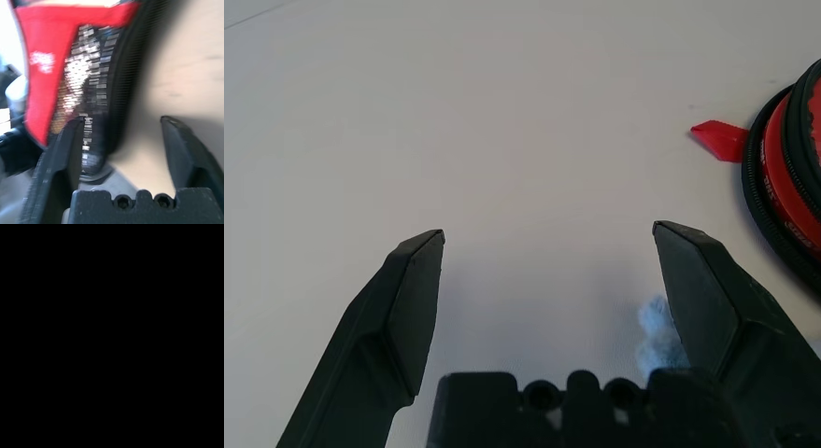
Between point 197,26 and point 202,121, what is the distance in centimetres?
5.9

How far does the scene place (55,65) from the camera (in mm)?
147

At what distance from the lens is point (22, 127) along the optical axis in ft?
1.167

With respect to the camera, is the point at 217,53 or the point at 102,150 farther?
the point at 102,150

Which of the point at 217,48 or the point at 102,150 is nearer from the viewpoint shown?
the point at 217,48

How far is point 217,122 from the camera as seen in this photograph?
0.372 ft

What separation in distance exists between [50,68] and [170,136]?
10.8cm

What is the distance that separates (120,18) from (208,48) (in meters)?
0.055

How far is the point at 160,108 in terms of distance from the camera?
5.29 inches

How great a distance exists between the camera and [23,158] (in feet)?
1.073

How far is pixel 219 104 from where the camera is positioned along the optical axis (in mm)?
112

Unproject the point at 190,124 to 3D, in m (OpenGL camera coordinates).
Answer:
(0.053, -0.009, -0.123)

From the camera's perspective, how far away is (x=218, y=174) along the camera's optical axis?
0.259 feet

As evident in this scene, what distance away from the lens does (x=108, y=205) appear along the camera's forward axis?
62 mm

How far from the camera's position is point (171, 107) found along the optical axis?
0.130 metres

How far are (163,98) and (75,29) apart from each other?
79 millimetres

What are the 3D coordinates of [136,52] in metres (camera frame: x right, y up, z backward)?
(0.016, 0.038, -0.119)

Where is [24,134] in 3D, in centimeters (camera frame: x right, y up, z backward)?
(-16.6, -4.2, -34.6)

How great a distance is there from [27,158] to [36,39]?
247 millimetres

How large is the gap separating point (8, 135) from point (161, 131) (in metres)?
0.302
